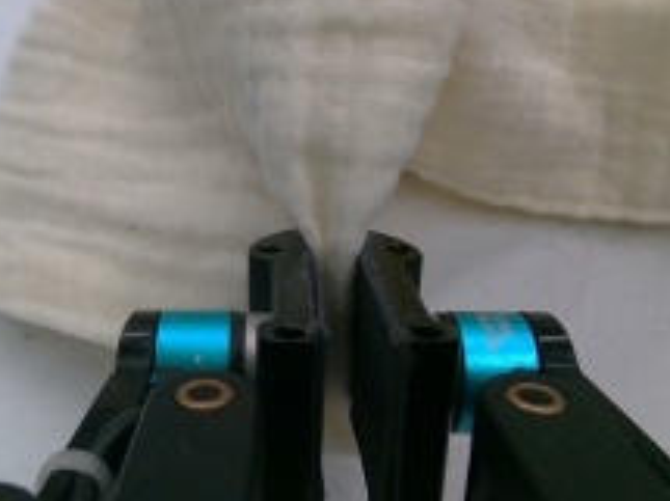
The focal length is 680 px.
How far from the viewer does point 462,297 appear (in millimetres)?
156

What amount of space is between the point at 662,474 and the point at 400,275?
3.9cm

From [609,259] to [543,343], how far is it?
3.56 inches

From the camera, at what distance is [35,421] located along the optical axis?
0.434 ft

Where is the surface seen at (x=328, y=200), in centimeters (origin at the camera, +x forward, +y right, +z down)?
(11.3, -0.1, -0.8)

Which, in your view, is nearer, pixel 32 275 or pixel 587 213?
pixel 32 275

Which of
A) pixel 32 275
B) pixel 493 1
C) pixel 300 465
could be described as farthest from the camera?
pixel 493 1

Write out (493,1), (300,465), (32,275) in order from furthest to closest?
(493,1) > (32,275) > (300,465)

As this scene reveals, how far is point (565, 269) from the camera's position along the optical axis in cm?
16.3

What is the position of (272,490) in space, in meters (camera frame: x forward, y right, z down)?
(0.081, -0.008, 0.029)

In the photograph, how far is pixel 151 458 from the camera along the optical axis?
5.9 centimetres

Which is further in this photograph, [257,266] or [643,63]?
[643,63]

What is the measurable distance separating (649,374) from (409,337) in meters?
0.091

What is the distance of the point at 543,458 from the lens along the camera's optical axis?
0.207ft

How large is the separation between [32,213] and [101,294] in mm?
32

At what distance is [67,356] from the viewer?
137 millimetres

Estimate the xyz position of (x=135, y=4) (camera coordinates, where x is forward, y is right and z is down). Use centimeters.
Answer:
(17.8, -5.4, -6.7)

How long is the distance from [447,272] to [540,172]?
0.114 ft

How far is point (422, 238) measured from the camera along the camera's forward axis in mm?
165

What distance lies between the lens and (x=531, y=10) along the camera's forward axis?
16.9cm

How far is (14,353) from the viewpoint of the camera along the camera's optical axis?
140 millimetres

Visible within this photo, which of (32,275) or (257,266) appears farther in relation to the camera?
(32,275)

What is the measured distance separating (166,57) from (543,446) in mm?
140
